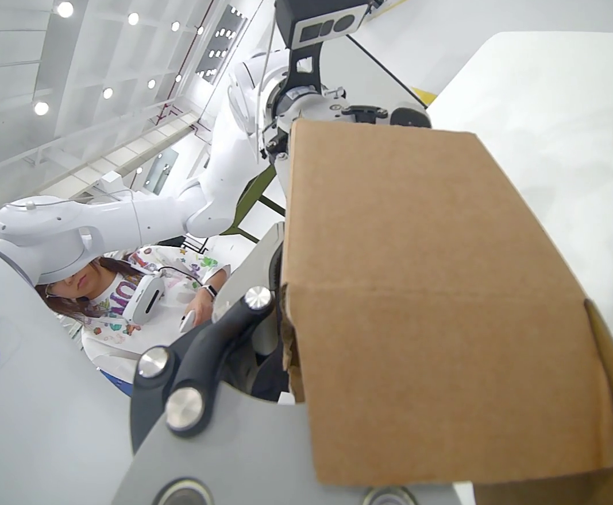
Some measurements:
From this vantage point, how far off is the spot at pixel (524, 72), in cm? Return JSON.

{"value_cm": 34.6}

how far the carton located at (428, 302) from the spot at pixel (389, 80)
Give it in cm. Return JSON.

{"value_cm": 153.6}

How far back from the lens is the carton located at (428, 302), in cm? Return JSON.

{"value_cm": 6.8}

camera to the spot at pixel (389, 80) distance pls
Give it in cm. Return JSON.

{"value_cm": 127.5}

